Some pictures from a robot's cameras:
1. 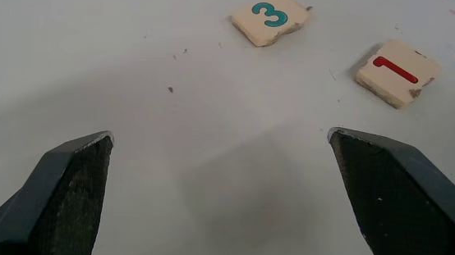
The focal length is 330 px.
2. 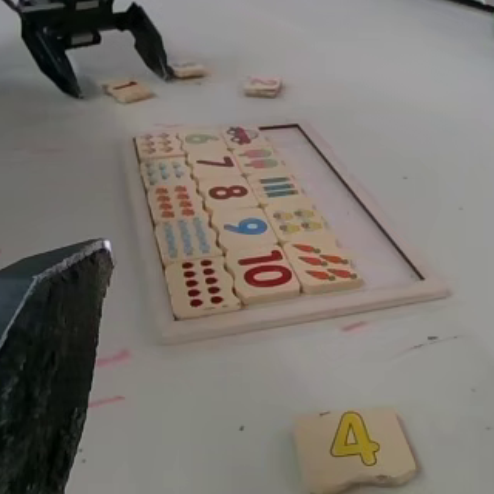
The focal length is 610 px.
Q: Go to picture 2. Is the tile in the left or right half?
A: Right.
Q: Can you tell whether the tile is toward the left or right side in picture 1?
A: Right.
